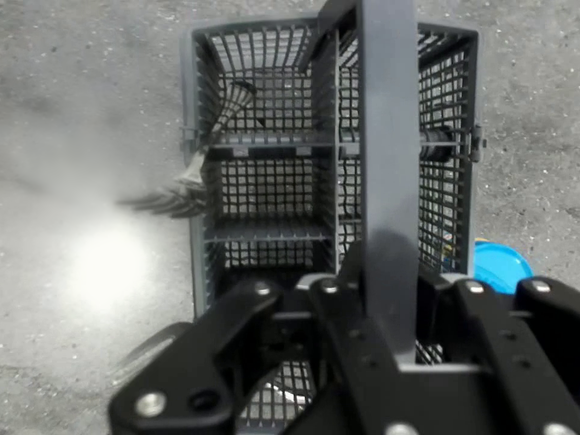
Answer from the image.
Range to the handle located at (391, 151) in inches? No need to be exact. about 5 inches
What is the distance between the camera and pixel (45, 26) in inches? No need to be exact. about 15 inches
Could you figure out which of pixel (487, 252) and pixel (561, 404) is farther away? pixel (487, 252)
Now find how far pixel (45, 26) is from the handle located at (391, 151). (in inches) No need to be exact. about 15 inches
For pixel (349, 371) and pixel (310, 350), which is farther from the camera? pixel (310, 350)
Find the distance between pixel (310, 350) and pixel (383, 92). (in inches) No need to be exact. about 3 inches
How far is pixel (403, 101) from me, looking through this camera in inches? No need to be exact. about 5 inches
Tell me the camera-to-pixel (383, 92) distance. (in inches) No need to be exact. about 5 inches
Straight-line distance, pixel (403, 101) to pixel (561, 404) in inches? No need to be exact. about 3 inches
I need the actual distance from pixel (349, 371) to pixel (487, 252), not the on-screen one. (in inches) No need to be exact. about 11 inches
